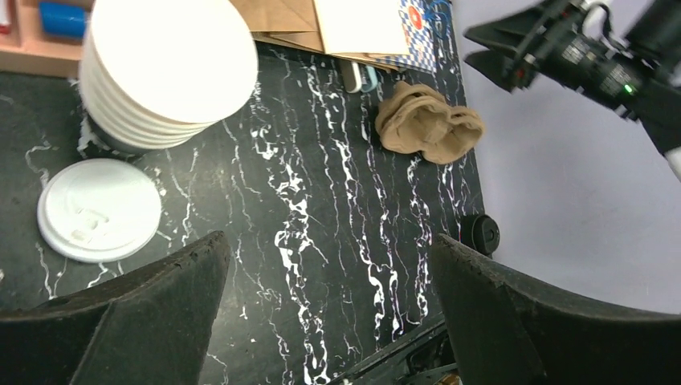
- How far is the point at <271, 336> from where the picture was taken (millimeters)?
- 420 millimeters.
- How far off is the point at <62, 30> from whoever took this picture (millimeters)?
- It's roughly 297 millimeters from the lens.
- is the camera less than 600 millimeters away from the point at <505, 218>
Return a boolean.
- False
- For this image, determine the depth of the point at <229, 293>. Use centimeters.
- The camera is 39.3 centimeters from the point at <229, 293>.
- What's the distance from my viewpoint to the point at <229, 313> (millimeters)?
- The depth is 390 millimeters.
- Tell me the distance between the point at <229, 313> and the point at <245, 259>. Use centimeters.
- roughly 6.2 centimeters
